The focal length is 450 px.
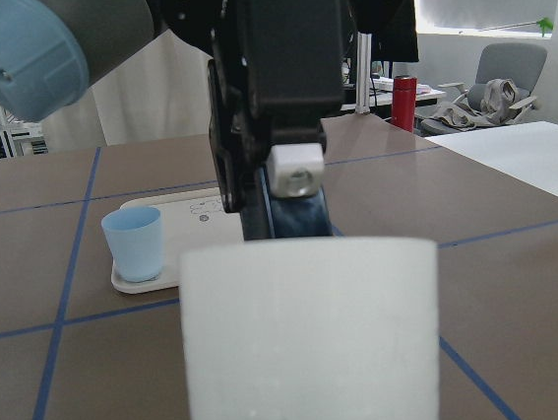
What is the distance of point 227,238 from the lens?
28.07 inches

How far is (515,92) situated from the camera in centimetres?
274.7

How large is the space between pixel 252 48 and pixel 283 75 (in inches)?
0.58

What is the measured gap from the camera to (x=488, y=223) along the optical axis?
0.717 metres

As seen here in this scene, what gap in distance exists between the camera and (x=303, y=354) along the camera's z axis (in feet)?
0.316

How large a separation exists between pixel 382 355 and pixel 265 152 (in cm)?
10.0

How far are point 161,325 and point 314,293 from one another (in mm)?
467

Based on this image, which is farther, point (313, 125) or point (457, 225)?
point (457, 225)

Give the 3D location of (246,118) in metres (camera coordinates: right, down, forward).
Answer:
(-0.013, -0.036, 0.182)

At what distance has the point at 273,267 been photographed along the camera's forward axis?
97 mm

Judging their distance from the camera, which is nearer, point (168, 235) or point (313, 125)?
point (313, 125)

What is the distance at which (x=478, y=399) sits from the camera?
1.342 ft

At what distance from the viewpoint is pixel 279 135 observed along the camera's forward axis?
0.169 metres

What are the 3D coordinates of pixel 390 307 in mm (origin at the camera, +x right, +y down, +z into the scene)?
(24, 21, 100)

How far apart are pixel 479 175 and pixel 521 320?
0.458m

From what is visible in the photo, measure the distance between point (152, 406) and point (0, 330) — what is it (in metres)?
0.242

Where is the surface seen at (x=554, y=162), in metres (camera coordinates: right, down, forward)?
(0.746, -0.129, 1.245)

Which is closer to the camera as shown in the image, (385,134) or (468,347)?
(468,347)

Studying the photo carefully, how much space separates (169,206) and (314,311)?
770 mm

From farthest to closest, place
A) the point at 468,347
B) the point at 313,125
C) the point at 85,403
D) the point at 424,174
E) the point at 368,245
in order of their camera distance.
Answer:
1. the point at 424,174
2. the point at 468,347
3. the point at 85,403
4. the point at 313,125
5. the point at 368,245

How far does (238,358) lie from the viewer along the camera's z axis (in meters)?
0.100

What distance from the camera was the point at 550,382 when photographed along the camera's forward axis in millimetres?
423

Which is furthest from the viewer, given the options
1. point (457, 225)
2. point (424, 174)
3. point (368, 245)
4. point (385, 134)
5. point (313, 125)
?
point (385, 134)
